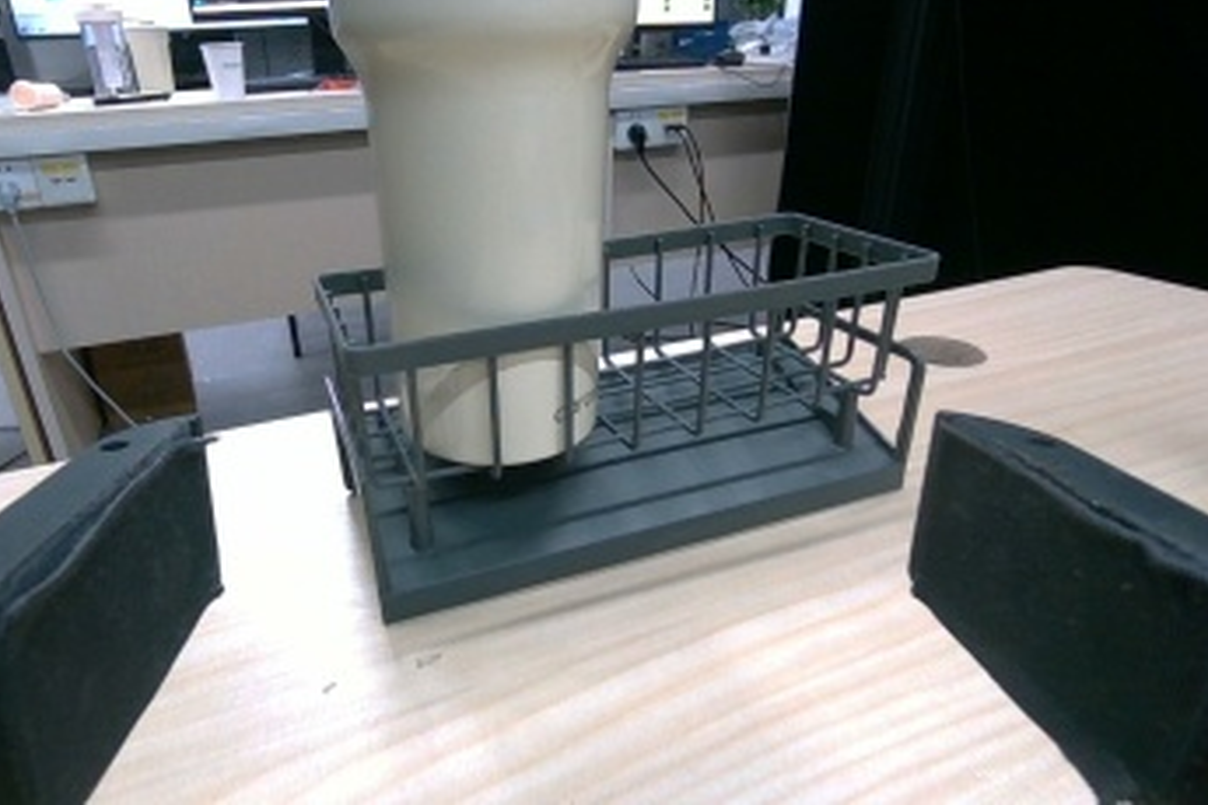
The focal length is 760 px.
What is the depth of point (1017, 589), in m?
0.078
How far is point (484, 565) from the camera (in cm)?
27.6
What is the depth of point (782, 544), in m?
0.302
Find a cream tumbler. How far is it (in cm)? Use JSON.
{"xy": [481, 43], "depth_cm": 20.8}
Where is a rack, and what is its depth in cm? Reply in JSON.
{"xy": [775, 302], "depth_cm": 27.3}
